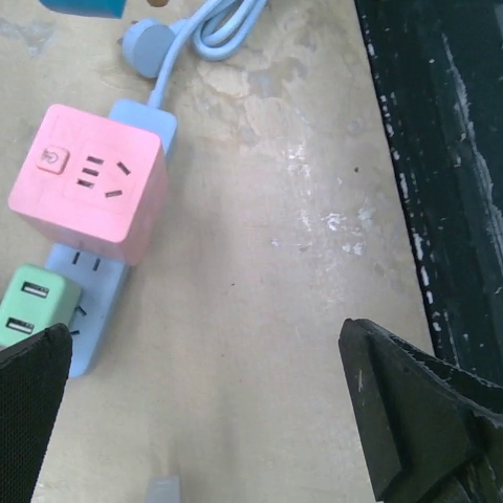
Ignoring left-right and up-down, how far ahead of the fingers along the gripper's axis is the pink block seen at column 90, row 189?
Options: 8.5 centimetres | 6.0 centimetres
8.5 centimetres
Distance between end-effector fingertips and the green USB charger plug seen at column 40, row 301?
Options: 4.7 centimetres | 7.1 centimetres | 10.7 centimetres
10.7 centimetres
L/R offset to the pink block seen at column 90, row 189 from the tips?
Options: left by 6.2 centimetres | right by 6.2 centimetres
left by 6.2 centimetres
